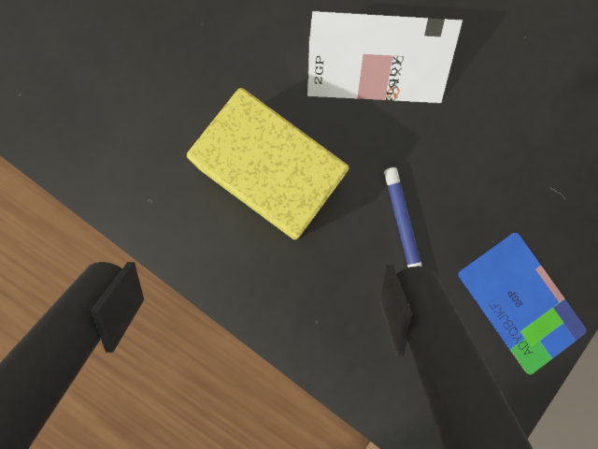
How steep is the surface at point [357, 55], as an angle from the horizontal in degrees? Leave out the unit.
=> 37
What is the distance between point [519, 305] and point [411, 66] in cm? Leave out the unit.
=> 18.5
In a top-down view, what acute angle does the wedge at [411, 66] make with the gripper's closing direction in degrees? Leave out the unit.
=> 1
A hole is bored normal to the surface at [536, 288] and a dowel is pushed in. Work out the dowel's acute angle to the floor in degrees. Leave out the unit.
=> 90
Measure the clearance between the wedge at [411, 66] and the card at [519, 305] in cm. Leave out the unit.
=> 10.8
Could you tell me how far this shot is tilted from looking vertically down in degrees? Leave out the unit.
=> 5
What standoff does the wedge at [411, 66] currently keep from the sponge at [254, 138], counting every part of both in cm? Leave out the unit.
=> 3.6
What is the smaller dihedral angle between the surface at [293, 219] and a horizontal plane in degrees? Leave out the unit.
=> 0
